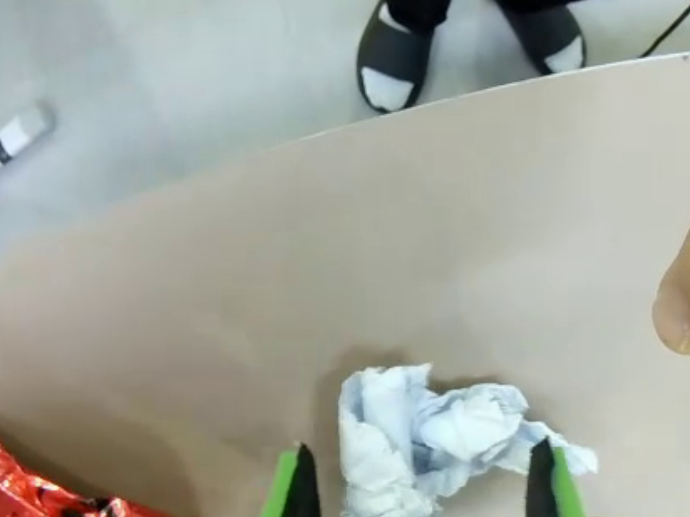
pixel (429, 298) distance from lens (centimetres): 16
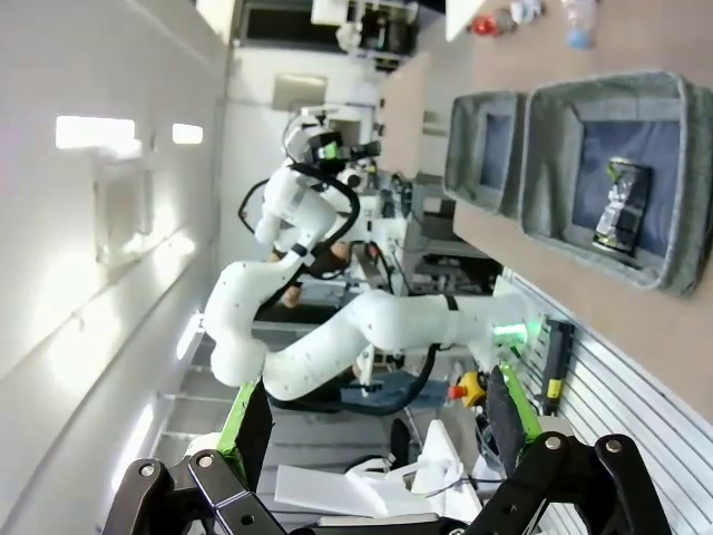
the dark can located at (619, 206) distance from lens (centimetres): 39
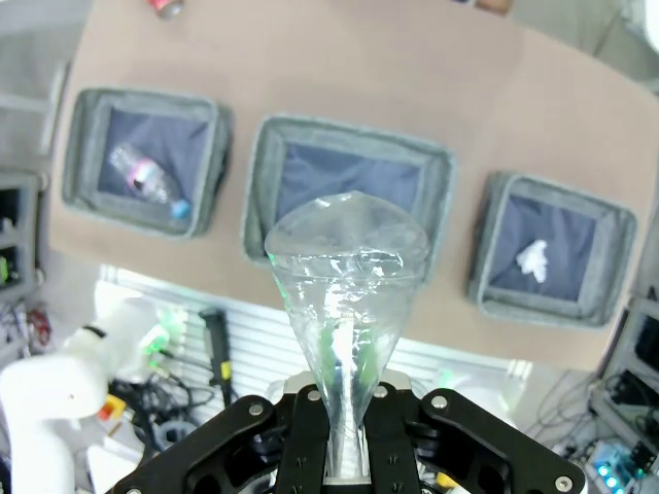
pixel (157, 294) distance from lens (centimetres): 80
